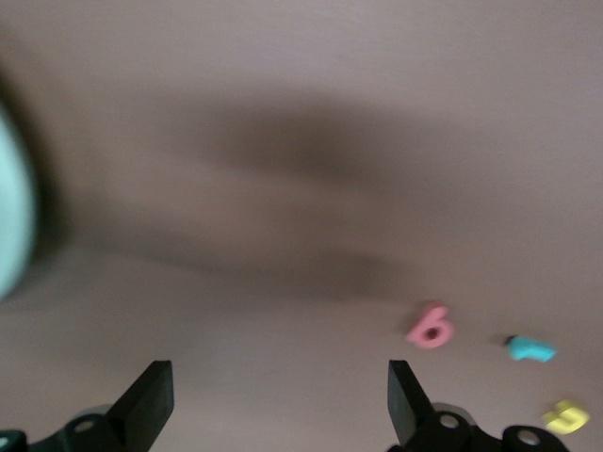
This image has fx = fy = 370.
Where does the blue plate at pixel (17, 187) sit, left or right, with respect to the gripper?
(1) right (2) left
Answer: 2
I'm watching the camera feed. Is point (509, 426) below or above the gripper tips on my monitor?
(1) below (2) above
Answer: 1
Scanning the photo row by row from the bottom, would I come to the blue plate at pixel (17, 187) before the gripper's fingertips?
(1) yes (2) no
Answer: 2
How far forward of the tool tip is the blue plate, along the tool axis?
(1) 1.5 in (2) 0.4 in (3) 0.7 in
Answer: 1
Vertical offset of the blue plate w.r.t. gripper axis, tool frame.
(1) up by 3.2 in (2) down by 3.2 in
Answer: 1
